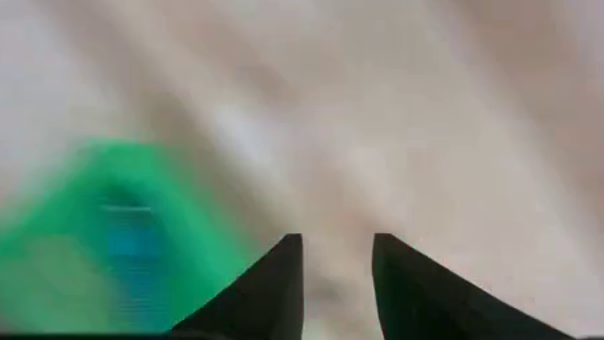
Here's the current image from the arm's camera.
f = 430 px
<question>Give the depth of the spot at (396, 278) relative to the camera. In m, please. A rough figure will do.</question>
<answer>0.08 metres.</answer>
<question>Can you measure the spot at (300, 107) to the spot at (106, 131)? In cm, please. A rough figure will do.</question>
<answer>12 centimetres.</answer>
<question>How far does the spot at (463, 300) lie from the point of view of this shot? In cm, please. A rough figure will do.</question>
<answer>7 centimetres.</answer>
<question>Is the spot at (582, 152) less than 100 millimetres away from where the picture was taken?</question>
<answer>No.</answer>
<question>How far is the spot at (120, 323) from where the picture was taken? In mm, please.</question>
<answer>254 millimetres.</answer>
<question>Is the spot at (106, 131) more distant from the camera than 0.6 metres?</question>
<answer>No.</answer>
